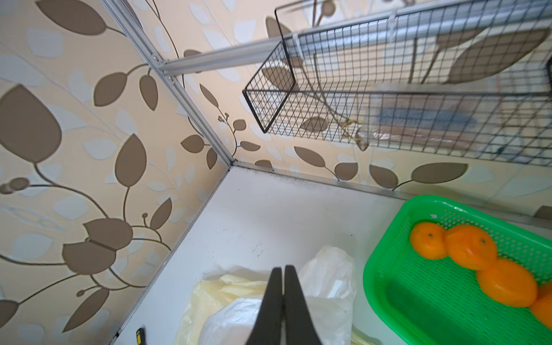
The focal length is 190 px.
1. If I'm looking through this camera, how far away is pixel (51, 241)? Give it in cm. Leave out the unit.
48.6
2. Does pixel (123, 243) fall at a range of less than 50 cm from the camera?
No.
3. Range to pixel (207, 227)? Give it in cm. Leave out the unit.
71.4
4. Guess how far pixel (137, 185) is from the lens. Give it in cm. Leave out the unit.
62.3
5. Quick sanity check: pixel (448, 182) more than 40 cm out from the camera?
Yes.
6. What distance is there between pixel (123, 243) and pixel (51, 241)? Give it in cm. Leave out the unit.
15.7
